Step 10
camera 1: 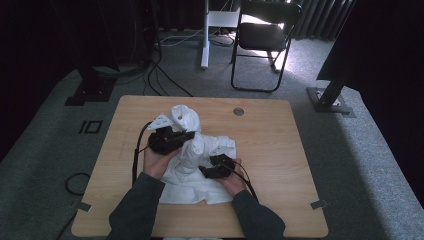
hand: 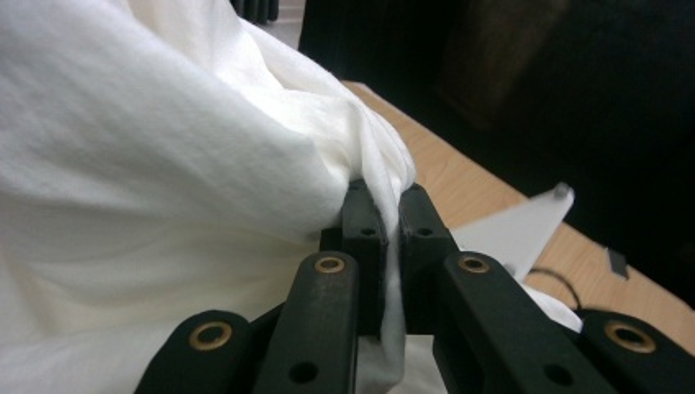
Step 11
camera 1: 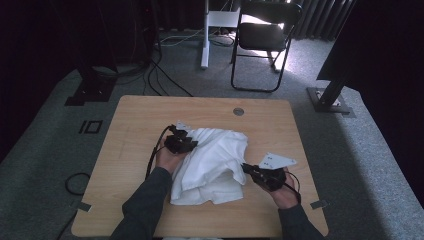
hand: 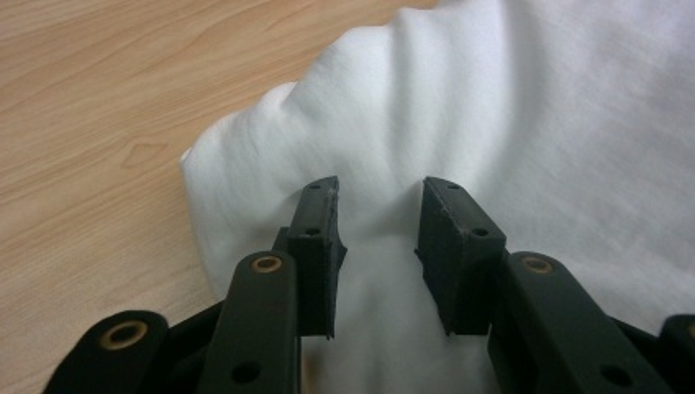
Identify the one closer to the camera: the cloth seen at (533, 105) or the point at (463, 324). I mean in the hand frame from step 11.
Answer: The point at (463, 324)
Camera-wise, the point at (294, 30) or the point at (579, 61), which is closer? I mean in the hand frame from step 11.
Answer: The point at (579, 61)
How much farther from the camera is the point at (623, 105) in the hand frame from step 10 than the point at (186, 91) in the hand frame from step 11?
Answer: 84.7 centimetres
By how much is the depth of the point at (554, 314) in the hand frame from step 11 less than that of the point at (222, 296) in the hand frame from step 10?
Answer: 8.2 centimetres
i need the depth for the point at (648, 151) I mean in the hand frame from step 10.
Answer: 101.4 centimetres
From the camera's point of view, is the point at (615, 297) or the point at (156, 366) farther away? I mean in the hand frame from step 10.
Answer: The point at (615, 297)
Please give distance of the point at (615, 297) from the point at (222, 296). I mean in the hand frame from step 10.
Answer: 46.2 centimetres
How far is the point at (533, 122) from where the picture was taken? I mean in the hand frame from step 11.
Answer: 15.0 centimetres
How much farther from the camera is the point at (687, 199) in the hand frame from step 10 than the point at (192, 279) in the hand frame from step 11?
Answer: 82.3 centimetres
